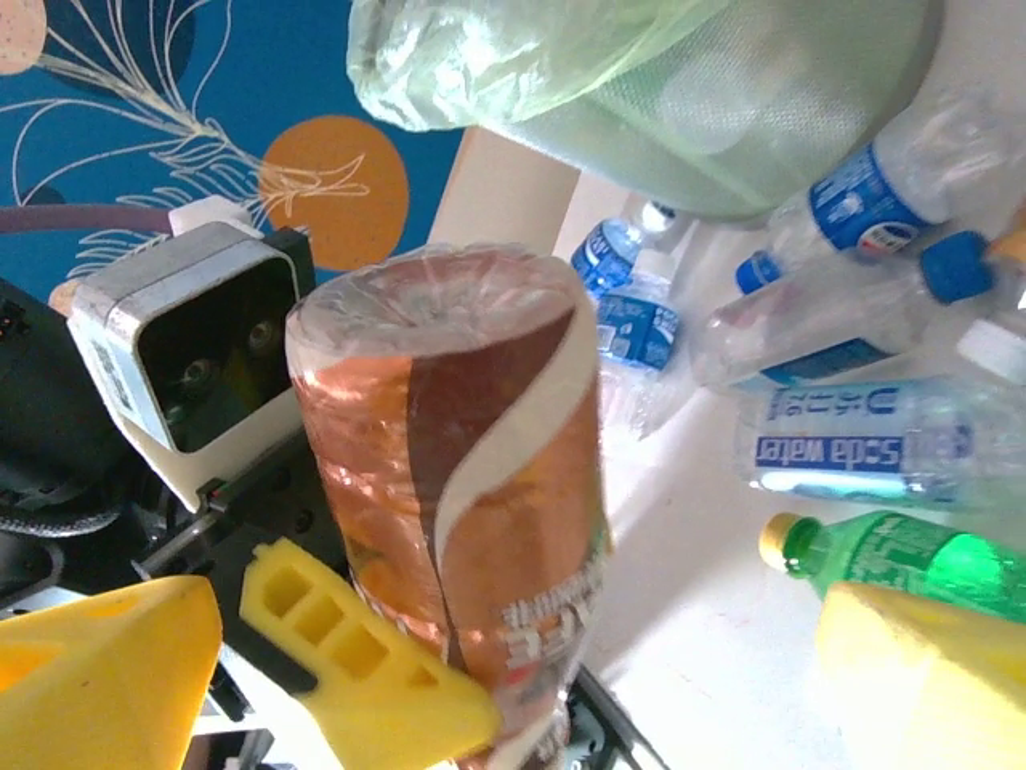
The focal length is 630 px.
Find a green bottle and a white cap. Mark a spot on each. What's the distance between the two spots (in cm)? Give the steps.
Green bottle: pixel (892, 549), depth ≈ 26.1 cm
White cap: pixel (991, 345), depth ≈ 26.4 cm
Difference in the image plane ≈ 9.6 cm
Depth difference = 26.4 - 26.1 = 0.3 cm
Straight-line distance = √(difference in the image plane² + depth difference²) = √(9.6² + 0.3²) = 9.6 cm
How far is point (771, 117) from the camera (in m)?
0.351
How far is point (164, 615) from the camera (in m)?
0.081
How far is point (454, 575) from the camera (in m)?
0.116
